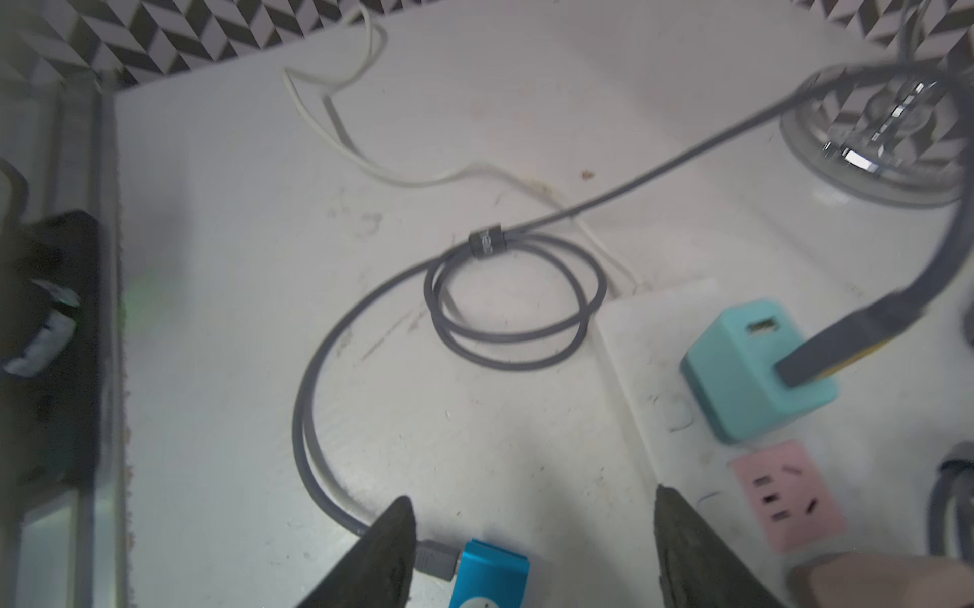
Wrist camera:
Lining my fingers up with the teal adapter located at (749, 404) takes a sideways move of 3.6 inches to the right.
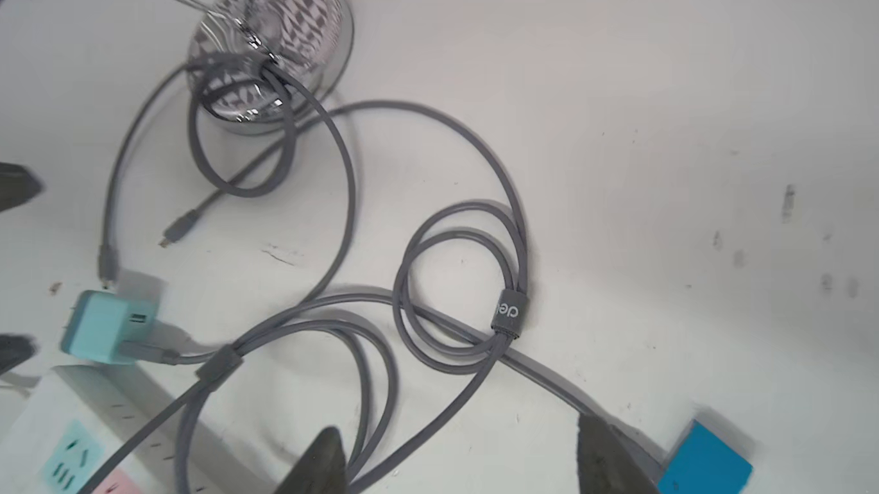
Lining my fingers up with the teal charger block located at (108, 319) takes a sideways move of 8.5 inches to the left.
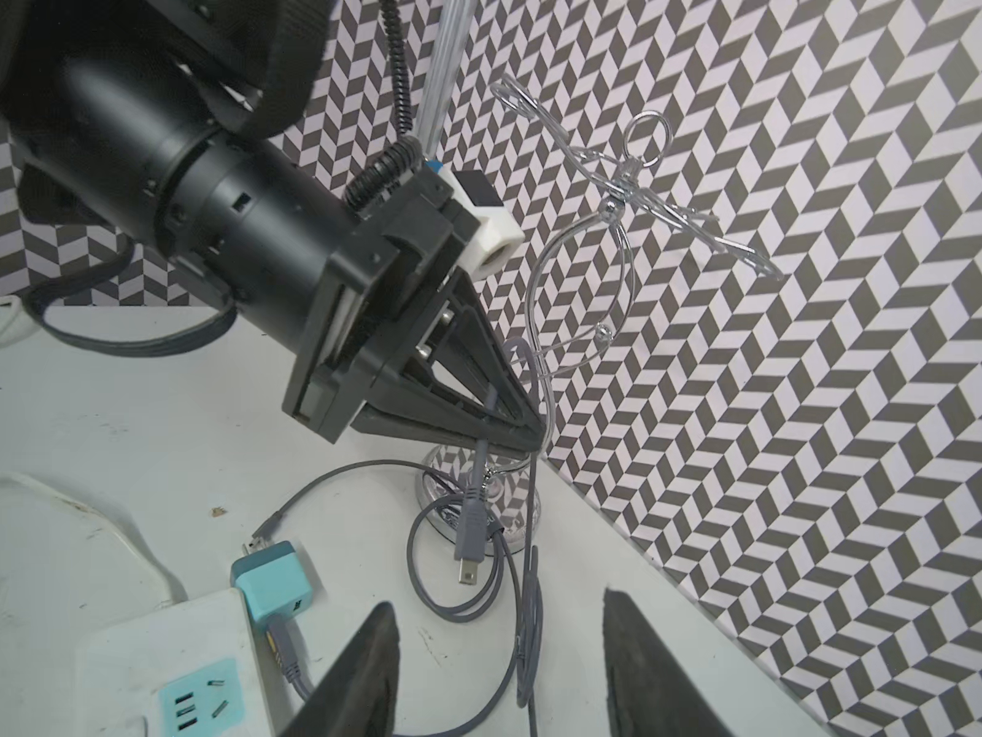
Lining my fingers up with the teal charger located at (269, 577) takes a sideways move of 5.7 inches to the left.
